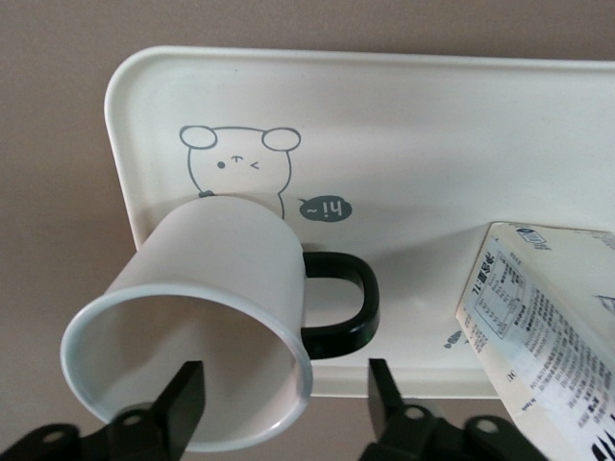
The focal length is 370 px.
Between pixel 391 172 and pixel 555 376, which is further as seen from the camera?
pixel 391 172

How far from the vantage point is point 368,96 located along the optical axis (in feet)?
0.574

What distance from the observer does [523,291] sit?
0.595 feet

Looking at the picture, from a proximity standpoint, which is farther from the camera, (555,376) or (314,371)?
(314,371)

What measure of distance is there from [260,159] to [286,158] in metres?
0.013

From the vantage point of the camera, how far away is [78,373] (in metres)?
0.146

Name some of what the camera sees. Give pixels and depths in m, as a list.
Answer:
- carton [548,317]: 0.165 m
- tray [432,115]: 0.179 m
- white cup [221,288]: 0.128 m

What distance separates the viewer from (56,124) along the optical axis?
7.26 inches

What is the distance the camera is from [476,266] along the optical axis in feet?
0.722

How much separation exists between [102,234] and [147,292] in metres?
0.114

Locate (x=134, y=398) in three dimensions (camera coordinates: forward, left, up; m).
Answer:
(0.167, 0.080, -0.074)

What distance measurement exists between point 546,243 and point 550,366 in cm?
6.5

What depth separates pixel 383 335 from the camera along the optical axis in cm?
25.0

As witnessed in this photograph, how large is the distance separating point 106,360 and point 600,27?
25.9cm

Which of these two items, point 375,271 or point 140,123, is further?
point 375,271

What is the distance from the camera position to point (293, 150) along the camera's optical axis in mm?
188

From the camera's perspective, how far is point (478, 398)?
0.879ft

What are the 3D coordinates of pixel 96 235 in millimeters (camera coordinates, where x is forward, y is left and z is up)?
(215, 125, -1)
